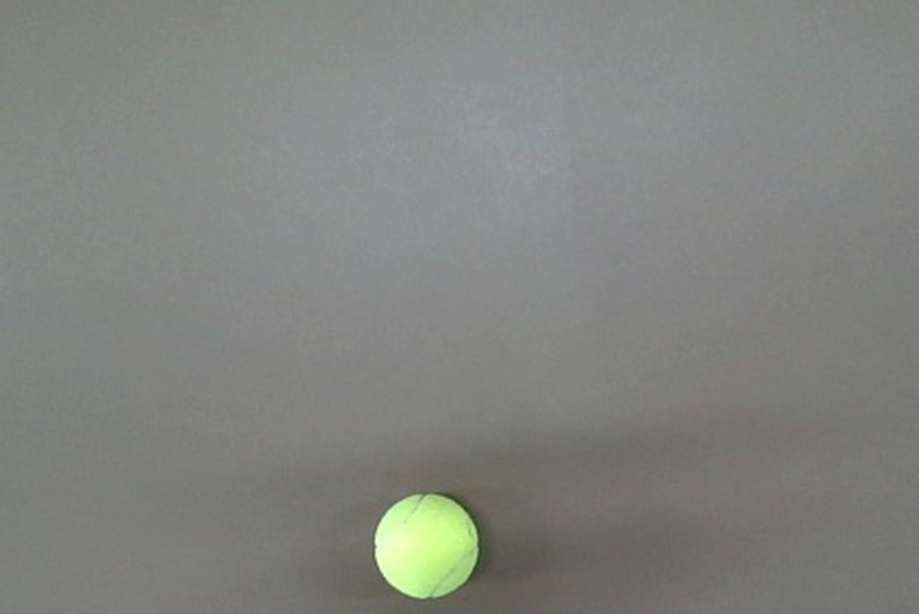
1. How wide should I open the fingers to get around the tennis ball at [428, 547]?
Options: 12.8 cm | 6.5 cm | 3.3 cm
6.5 cm
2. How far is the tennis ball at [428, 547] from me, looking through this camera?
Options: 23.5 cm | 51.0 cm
51.0 cm
